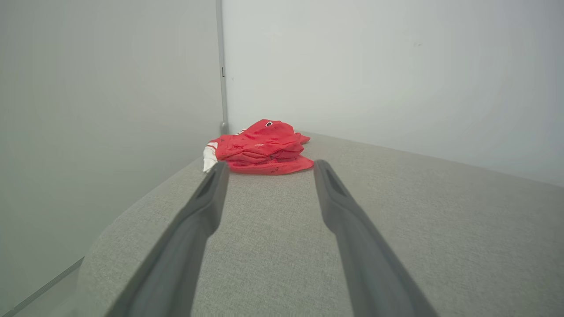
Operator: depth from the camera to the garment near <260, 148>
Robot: 15 inches.
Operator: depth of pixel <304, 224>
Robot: 11 inches.
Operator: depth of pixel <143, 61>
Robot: 21 inches.
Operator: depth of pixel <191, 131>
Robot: 30 inches.
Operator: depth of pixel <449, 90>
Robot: 24 inches.
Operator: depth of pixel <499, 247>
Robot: 10 inches.
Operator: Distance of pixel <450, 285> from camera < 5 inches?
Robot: Nope.
